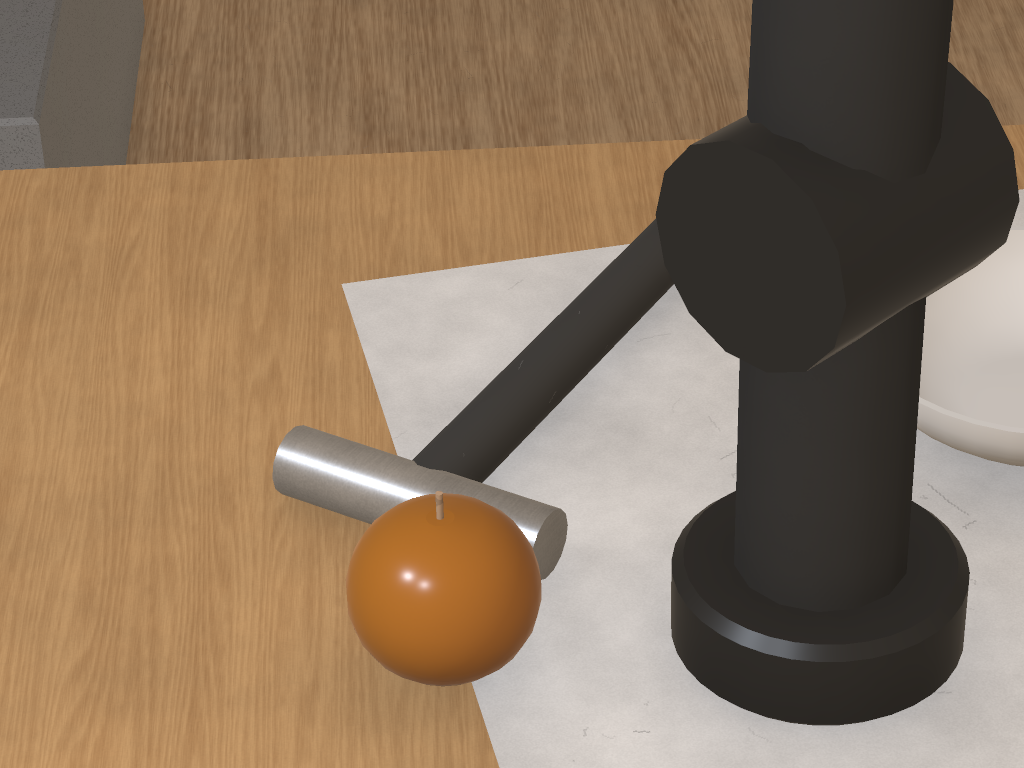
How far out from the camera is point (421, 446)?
1.065 meters

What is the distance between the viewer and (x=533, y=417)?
105.3 centimetres

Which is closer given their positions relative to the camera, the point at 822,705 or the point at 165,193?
the point at 822,705

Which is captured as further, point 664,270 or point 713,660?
point 664,270

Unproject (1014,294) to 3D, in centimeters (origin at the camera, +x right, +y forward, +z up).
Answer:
(20.2, 111.5, 3.6)

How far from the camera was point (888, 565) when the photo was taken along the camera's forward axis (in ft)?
3.020

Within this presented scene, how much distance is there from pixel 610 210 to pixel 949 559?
31.5 cm

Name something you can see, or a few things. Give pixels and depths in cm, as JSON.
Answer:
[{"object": "hammer", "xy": [487, 417], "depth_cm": 103.7}]

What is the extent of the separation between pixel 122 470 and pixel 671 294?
24.4 centimetres

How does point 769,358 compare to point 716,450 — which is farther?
point 716,450

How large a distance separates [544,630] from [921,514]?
0.450ft

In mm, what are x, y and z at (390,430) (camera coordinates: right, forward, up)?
(-47, 1074, -18)

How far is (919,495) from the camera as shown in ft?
3.384

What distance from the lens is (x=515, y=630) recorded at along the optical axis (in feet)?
3.034

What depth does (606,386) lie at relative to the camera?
109.5 centimetres

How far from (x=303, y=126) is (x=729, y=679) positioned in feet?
5.678

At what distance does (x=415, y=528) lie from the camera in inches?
36.33

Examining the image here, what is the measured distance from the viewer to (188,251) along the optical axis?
118.7cm
